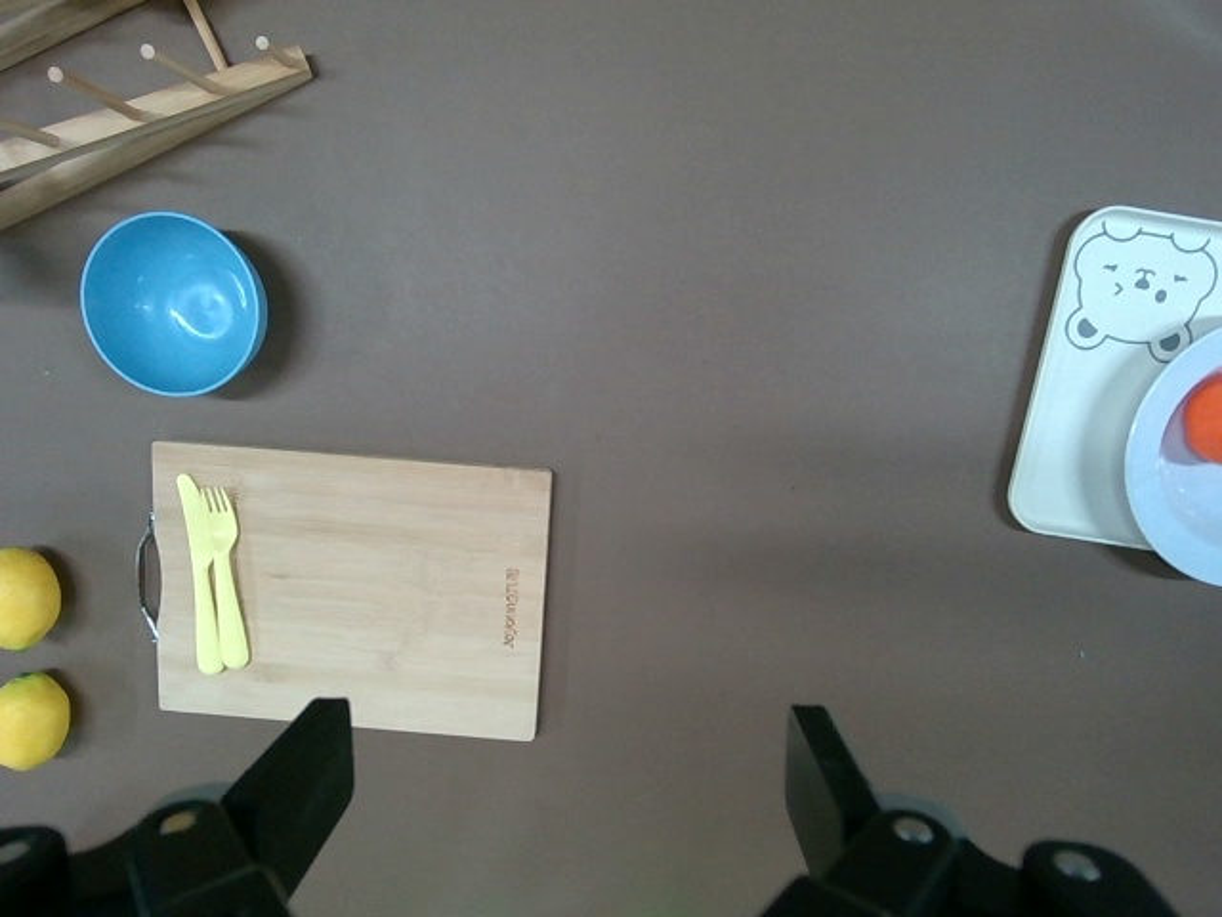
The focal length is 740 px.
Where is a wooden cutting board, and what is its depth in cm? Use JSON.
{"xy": [392, 574], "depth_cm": 61.7}
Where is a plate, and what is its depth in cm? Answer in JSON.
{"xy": [1173, 488], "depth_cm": 61.3}
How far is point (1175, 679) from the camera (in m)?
0.643
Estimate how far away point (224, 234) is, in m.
0.586
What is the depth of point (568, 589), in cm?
63.1
